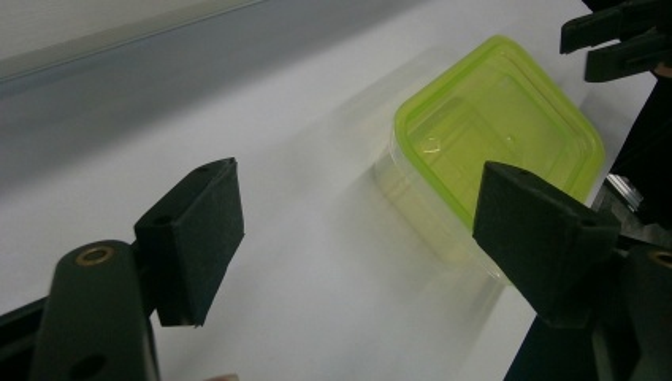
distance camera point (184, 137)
6.8 inches
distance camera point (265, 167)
7.3 inches
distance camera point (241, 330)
5.9 inches
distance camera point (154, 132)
6.6 inches
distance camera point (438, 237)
8.4 inches
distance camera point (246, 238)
6.6 inches
